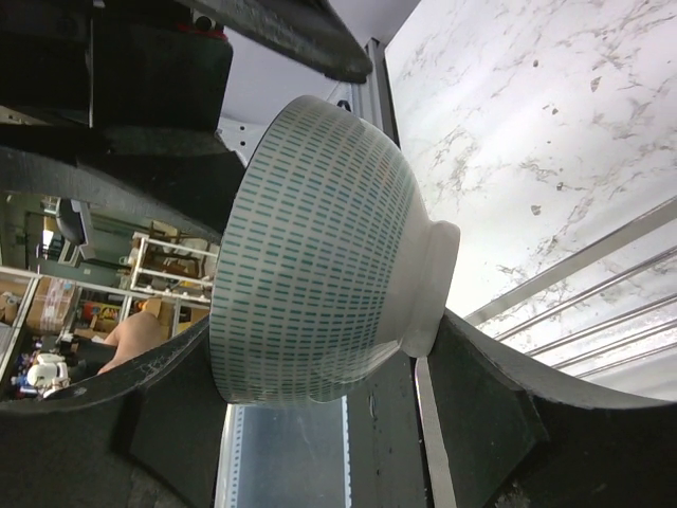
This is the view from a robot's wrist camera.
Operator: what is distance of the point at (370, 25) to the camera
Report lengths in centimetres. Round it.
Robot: That's 69cm.
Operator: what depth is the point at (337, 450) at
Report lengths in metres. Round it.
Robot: Somewhere near 0.48m.
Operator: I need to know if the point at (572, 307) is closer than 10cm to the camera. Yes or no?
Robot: no
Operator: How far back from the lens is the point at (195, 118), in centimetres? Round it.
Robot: About 17cm from the camera.
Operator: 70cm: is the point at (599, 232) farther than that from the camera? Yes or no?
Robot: no
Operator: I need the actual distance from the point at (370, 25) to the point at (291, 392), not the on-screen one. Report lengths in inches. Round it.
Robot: Estimated: 28in.
